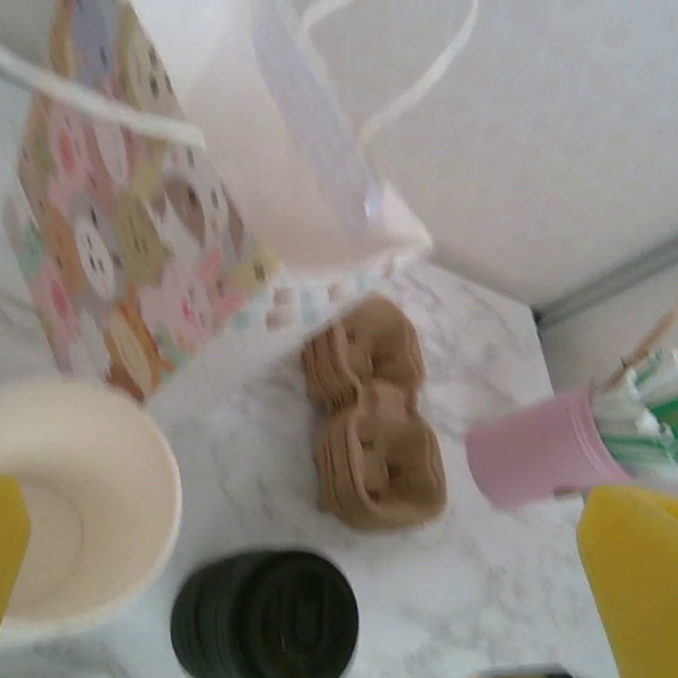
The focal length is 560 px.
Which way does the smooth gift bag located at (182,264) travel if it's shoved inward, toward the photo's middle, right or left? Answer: right
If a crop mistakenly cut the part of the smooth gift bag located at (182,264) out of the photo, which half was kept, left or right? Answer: right
